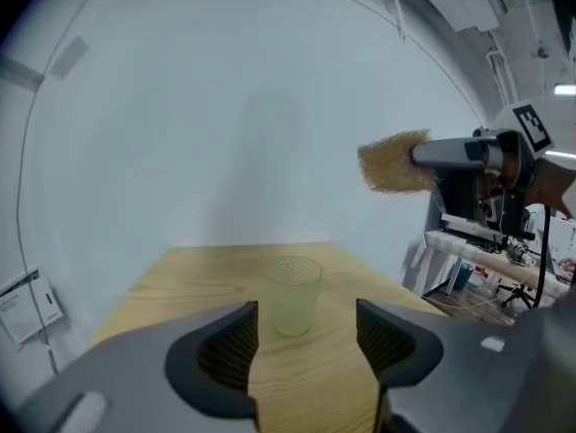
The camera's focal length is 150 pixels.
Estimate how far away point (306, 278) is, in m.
0.207
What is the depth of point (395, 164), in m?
0.153
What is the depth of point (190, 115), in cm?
35.5
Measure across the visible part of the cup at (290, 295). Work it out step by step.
Physical span ≈ 6.4 cm
Endpoints: (264, 292), (317, 300)
Apparent span = sqrt((317 - 264)^2 + (300 - 292)^2) = 54 px
